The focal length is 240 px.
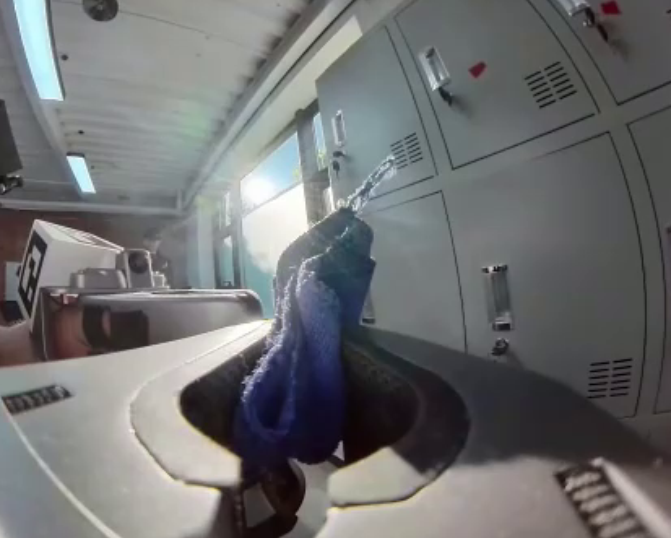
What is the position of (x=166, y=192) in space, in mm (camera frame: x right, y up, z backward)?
(-2731, 1123, -3278)

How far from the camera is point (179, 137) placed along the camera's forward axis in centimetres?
203.7

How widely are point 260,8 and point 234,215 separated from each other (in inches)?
96.69

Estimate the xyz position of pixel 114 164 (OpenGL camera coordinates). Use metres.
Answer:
(-2.689, 1.120, -2.103)

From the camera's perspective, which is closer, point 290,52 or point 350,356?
point 350,356

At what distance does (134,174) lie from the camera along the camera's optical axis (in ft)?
8.101

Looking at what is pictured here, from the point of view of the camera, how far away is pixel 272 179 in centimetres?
234.9

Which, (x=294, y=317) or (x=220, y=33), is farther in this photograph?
(x=220, y=33)

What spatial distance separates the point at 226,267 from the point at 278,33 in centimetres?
301.5

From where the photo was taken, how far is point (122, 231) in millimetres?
2943

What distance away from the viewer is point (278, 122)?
6.195ft

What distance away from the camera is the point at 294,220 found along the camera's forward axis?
2.180m

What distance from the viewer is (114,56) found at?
84.8 centimetres

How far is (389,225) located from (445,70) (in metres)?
0.338

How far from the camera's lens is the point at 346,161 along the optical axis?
1.905ft

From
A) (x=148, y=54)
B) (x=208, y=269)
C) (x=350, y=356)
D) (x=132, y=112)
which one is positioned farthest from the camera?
(x=208, y=269)

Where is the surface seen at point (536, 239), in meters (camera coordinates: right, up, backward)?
(0.308, 0.029, -0.325)

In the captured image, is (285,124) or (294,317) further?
(285,124)

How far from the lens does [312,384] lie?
9.2 centimetres

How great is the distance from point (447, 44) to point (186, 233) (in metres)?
4.241

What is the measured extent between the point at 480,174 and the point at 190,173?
11.807 feet

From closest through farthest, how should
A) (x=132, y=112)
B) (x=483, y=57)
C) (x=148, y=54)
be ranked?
1. (x=483, y=57)
2. (x=148, y=54)
3. (x=132, y=112)

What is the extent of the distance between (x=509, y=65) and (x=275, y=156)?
2.327 m
